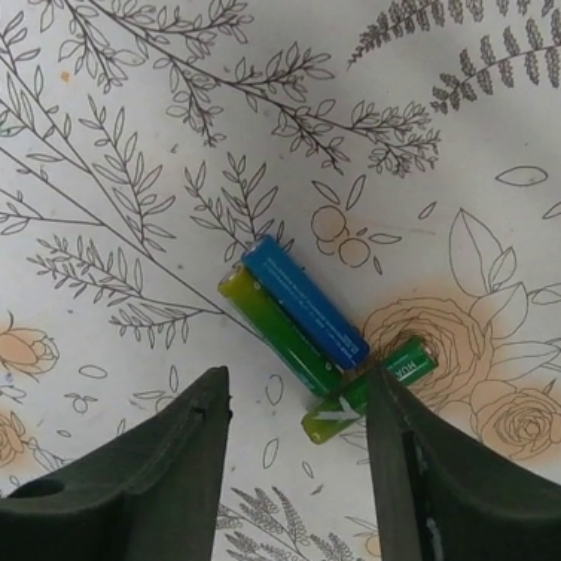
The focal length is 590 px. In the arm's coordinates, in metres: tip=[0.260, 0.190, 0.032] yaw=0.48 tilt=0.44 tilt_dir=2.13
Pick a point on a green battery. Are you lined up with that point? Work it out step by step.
Green battery: pixel (320, 375)
Going straight down, the gripper lands at: (299, 356)
Error right in the image ≈ 0.006 m
Error up in the image ≈ -0.006 m
Image right, in the arm's axes = (cos(yaw), sin(yaw)) = (cos(0.48), sin(0.48)) = (0.887, 0.462)
Image up, in the arm's axes = (-sin(yaw), cos(yaw)) = (-0.462, 0.887)
Move = error right × image right + error up × image up = 0.006 × (0.887, 0.462) + (-0.006) × (-0.462, 0.887) = (0.008, -0.003) m
Target = tip + move = (0.260, 0.190) + (0.008, -0.003) = (0.268, 0.187) m
Length of the move = √(0.008² + (-0.003)²) = 0.009 m
Lined up (within 0.02 m)? 0.009 < 0.02, so yes
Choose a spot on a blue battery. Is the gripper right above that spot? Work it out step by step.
Blue battery: pixel (267, 261)
Going straight down, the gripper lands at: (299, 356)
Error right in the image ≈ -0.009 m
Error up in the image ≈ 0.027 m
Image right, in the arm's axes = (cos(yaw), sin(yaw)) = (cos(0.48), sin(0.48)) = (0.887, 0.462)
Image up, in the arm's axes = (-sin(yaw), cos(yaw)) = (-0.462, 0.887)
Move = error right × image right + error up × image up = -0.009 × (0.887, 0.462) + 0.027 × (-0.462, 0.887) = (-0.020, 0.020) m
Target = tip + move = (0.260, 0.190) + (-0.020, 0.020) = (0.240, 0.210) m
Length of the move = √((-0.020)² + 0.020²) = 0.028 m
Lined up (within 0.02 m)? 0.028 ≥ 0.02, so no
